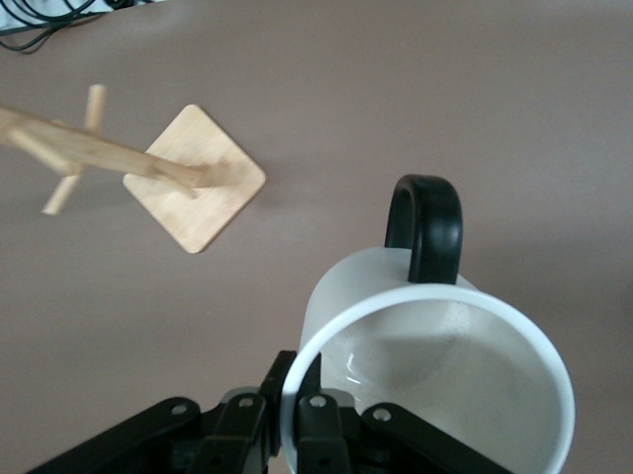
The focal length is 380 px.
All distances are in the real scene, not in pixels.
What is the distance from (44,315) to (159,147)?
1.078 ft

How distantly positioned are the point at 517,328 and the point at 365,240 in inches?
16.43

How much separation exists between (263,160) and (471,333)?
1.423ft

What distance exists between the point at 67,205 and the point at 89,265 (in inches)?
3.88

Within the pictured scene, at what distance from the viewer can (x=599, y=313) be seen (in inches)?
19.63

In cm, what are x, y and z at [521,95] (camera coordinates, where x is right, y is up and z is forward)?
(26.6, 19.3, 50.1)

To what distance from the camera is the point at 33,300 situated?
1.978ft

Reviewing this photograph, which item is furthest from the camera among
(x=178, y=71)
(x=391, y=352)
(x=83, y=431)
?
(x=83, y=431)

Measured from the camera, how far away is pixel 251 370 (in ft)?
1.84

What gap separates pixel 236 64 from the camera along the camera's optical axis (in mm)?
548

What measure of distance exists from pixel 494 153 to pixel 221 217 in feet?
1.26

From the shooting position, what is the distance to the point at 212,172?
1.801 ft

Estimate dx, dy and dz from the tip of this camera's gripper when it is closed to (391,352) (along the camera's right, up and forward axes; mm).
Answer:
(45, 8, 24)

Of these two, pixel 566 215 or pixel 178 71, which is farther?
pixel 178 71

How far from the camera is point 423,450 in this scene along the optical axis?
9.4 cm

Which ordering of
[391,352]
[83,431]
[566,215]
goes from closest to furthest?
[391,352], [566,215], [83,431]

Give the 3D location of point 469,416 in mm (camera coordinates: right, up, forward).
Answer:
(64, -75, 162)

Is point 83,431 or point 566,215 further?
point 83,431

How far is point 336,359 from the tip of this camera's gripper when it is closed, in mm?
35

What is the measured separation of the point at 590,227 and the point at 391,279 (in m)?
0.50

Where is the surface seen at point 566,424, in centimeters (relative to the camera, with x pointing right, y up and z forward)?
(7.9, -5.9, 12.1)

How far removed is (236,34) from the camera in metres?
0.55

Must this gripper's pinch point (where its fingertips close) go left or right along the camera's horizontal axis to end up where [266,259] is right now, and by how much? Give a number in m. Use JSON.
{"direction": "left", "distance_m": 0.066}

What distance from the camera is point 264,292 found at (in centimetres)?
55.5

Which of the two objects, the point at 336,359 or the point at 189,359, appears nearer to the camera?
the point at 336,359

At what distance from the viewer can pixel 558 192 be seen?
500 mm

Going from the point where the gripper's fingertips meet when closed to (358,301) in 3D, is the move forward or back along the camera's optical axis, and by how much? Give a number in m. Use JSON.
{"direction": "back", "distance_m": 0.051}
